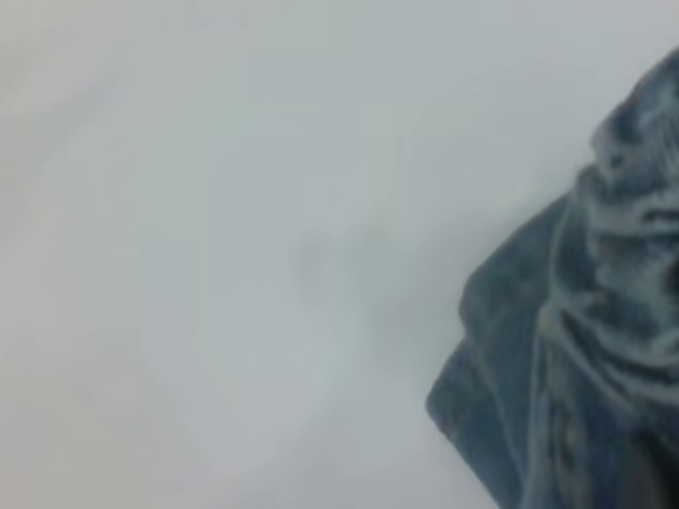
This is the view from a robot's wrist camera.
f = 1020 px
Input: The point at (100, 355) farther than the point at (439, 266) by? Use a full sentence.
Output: Along the depth axis, the point at (100, 355) lies beyond the point at (439, 266) by 8.2 cm.
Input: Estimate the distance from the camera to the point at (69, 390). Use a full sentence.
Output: The camera sees the point at (69, 390) at a depth of 44.6 cm.
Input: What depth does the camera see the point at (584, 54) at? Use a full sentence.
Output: The point at (584, 54) has a depth from the camera of 36.0 cm.
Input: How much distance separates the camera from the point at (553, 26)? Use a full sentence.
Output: From the lens, the point at (553, 26) is about 37.2 cm away.
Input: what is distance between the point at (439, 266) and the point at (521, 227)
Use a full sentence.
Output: The point at (521, 227) lies at a distance from the point at (439, 266) of about 4.0 cm.
